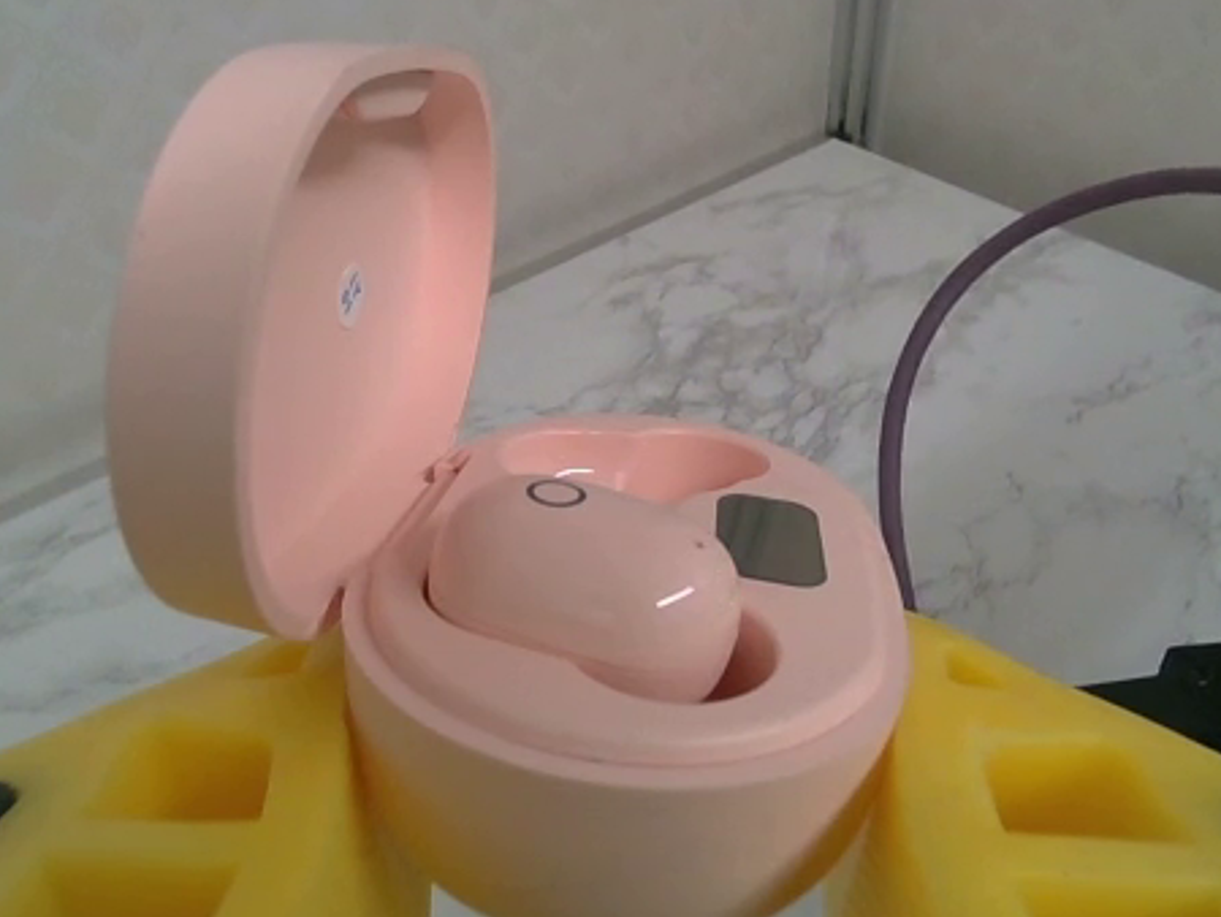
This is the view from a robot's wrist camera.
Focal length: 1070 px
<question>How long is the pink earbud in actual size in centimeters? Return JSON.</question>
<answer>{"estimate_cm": 2.0}</answer>
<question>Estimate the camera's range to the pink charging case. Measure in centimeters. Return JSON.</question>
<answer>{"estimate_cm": 7.5}</answer>
